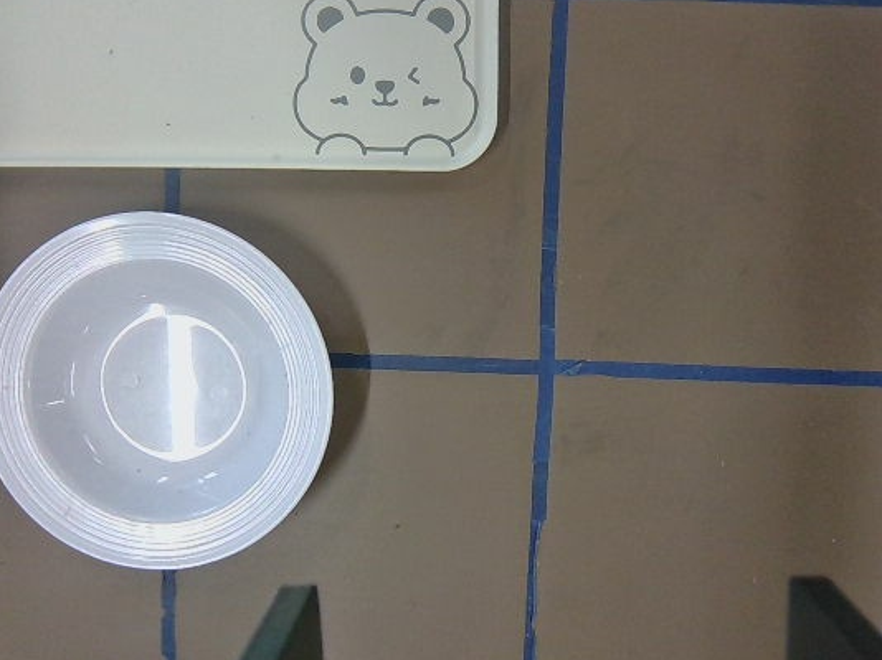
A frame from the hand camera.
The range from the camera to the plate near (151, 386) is 498 mm.
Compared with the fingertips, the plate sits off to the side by 234 mm to the left.
